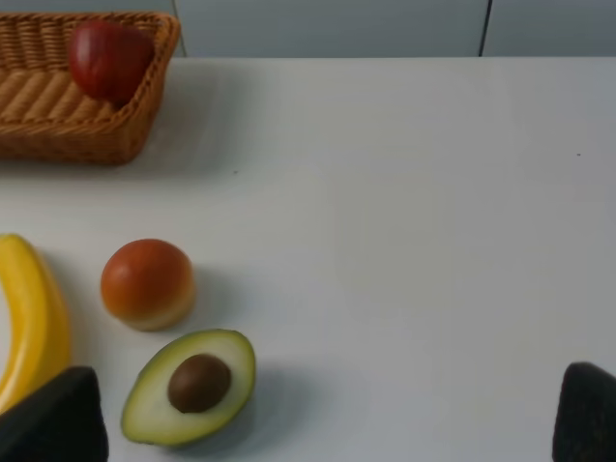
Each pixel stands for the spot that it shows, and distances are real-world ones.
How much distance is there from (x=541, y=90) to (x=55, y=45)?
19.42 inches

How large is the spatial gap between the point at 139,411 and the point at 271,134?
0.300m

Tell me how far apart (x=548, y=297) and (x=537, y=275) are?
19mm

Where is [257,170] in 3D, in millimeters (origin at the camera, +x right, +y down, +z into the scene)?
(-45, -54, 529)

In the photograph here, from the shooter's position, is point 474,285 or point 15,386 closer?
point 15,386

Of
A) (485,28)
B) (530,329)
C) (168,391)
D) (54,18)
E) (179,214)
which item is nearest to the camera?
(168,391)

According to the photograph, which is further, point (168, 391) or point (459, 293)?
point (459, 293)

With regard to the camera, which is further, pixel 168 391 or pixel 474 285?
pixel 474 285

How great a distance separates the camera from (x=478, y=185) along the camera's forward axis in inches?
20.09

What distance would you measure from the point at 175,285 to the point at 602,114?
43.2 centimetres

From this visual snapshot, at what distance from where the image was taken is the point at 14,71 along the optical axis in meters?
0.627

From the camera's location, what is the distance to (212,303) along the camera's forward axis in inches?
17.26

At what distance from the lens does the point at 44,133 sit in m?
0.492

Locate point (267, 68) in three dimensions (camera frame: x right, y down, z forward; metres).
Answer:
(-0.043, -0.173, 0.629)

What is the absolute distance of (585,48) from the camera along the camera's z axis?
0.709m

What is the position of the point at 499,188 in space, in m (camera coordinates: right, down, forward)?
(0.164, -0.036, 0.507)

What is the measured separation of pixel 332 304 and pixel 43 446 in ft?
1.103

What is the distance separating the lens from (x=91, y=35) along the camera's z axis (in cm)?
52.6

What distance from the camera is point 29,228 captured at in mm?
489

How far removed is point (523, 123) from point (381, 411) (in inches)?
12.72

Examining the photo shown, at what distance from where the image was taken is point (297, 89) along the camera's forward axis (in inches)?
23.75

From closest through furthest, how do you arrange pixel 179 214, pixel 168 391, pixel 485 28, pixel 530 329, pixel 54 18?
pixel 168 391 → pixel 530 329 → pixel 179 214 → pixel 54 18 → pixel 485 28

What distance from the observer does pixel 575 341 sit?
16.21 inches
